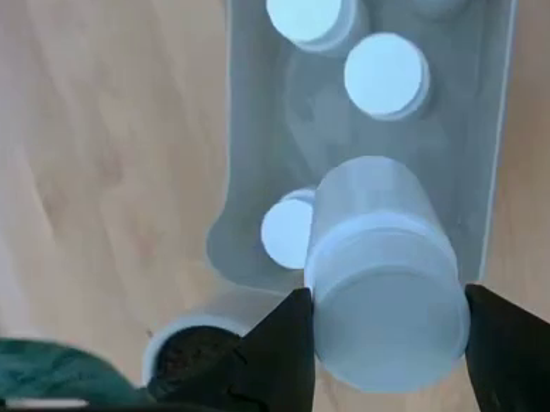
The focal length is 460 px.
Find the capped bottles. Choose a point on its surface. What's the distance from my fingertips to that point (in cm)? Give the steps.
Where the fingertips would meet: pixel (384, 302), depth ≈ 11.0 cm
Capped bottles: pixel (386, 72), depth ≈ 21.0 cm
Forward = object depth - fingertip depth = 21.0 - 11.0 = 10.0 cm
Right of the fingertips ≈ 1.1 cm
Down from the fingertips ≈ -8.8 cm
Straight-line distance = sqrt(forward^2 + right^2 + down^2) = sqrt(10.0^2 + 1.1^2 + (-8.8)^2) = 13.4 cm
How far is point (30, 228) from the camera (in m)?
0.358
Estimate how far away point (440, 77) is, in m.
0.270
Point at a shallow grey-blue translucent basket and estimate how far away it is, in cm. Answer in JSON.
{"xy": [502, 91], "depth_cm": 20.5}
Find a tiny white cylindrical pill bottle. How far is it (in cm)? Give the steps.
Location: (383, 292)
Edge pixels: (306, 286), (456, 263)
Span in the image = sqrt((456 - 306)^2 + (286 - 263)^2) = 152 px
Real span ≈ 3.6 cm
Depth = focal length * real span / span in the image = 460 * 3.6 / 152 = 10.9 cm
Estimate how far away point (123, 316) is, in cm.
35.5
